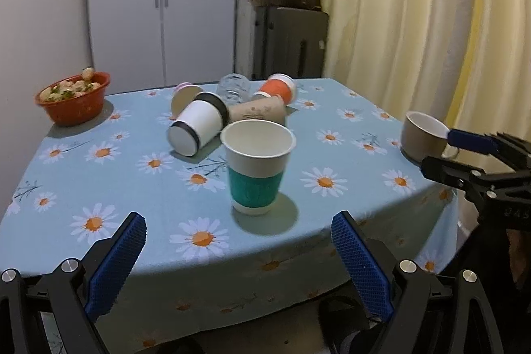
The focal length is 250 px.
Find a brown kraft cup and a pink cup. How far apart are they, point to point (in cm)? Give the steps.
Brown kraft cup: pixel (259, 111), depth ≈ 39.5 cm
Pink cup: pixel (185, 94), depth ≈ 42.7 cm
Offset in the image plane ≈ 13.4 cm
Depth offset = 42.7 - 39.5 = 3.2 cm
Straight-line distance = √(offset in the image plane² + depth offset²) = √(13.4² + 3.2²) = 13.8 cm
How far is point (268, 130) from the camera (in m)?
0.279
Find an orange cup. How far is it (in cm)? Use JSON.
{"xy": [277, 88], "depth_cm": 48.0}
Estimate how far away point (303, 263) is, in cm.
28.8
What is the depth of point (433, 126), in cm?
37.8
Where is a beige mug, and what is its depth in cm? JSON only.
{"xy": [422, 136], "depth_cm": 34.0}
